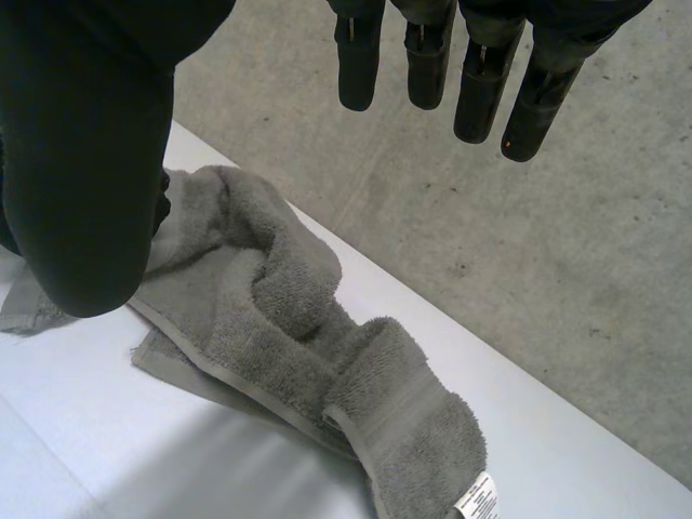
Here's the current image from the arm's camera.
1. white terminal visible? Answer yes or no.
no
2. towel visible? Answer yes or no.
yes
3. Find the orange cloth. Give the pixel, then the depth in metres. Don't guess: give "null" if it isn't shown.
null
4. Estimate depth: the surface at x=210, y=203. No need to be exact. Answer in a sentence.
From the lens, the surface at x=210, y=203 is about 0.43 m away.
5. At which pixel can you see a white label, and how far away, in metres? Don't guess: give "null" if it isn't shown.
x=481, y=500, 0.30 m
